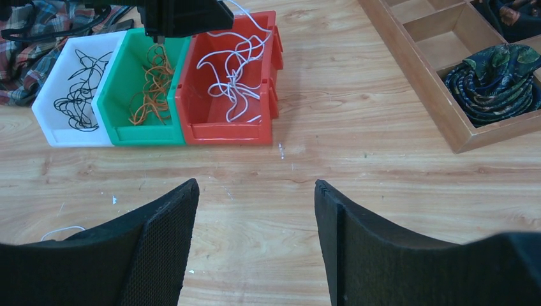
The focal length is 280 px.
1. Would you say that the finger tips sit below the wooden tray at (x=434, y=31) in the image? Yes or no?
Yes
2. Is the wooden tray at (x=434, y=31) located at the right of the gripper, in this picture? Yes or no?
Yes
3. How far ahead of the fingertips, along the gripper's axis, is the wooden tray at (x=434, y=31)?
Around 29.0cm
